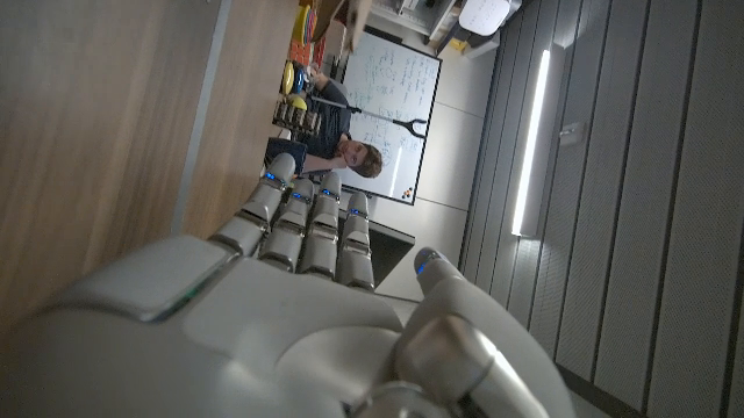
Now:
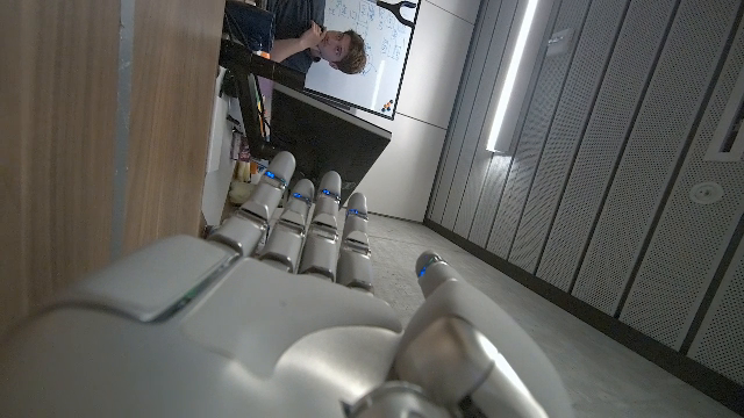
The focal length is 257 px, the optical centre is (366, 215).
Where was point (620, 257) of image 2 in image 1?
out of view
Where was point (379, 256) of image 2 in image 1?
hidden
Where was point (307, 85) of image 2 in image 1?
hidden
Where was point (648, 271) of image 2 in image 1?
out of view
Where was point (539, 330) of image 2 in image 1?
out of view
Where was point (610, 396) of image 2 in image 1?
out of view
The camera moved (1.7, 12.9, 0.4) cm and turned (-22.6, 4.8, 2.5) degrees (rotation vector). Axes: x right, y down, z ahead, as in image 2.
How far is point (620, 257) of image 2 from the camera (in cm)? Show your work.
Same point in image 1: out of view, so can't triangulate
Depth ≈ 110.4 cm
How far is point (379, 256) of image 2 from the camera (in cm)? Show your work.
Same point in image 1: hidden, so can't triangulate
Depth ≈ 133.6 cm
